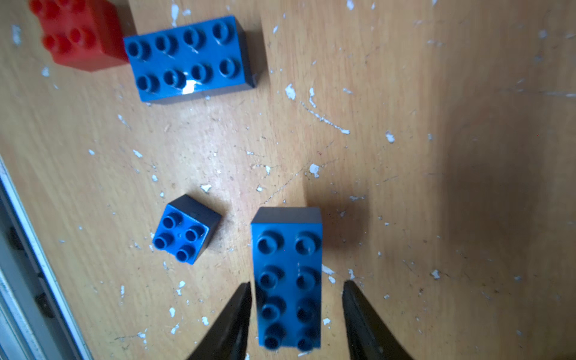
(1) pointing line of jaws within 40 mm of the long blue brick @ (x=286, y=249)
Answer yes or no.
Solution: Yes
